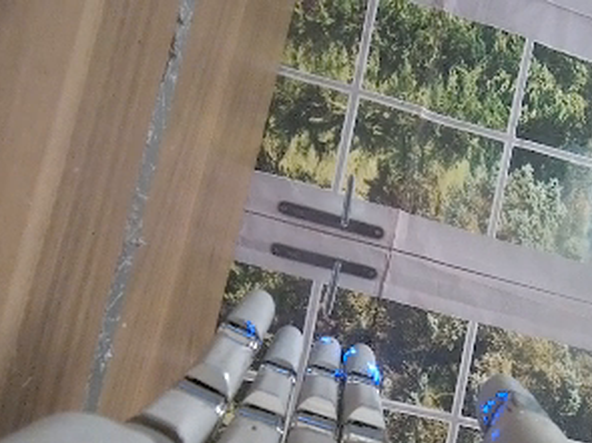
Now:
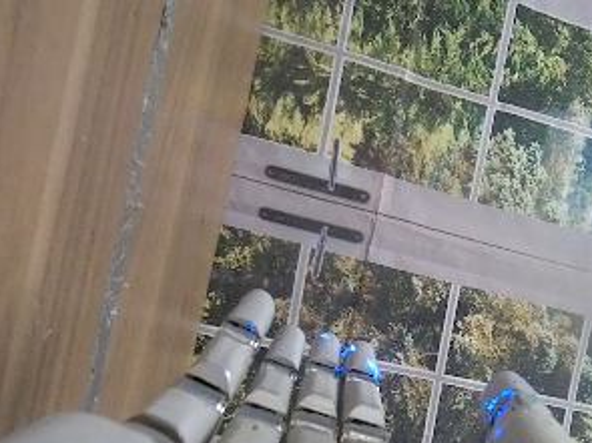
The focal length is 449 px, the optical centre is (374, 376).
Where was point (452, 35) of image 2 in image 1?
[468, 73]
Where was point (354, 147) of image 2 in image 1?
[368, 183]
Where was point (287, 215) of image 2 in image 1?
[300, 251]
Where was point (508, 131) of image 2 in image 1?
[527, 167]
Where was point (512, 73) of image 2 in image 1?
[530, 109]
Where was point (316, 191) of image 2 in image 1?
[329, 227]
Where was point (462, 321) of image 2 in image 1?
[480, 360]
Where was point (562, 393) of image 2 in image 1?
[588, 437]
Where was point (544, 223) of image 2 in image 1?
[565, 259]
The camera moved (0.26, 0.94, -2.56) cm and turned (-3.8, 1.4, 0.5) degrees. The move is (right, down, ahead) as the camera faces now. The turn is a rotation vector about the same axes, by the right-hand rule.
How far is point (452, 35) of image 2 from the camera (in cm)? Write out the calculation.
In image 1: (468, 73)
Lens distortion: small, but non-square pixels can throw off triangulation
Depth ≈ 54.6 cm
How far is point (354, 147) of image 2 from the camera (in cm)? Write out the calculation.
In image 1: (368, 183)
Lens distortion: small, but non-square pixels can throw off triangulation
Depth ≈ 53.7 cm
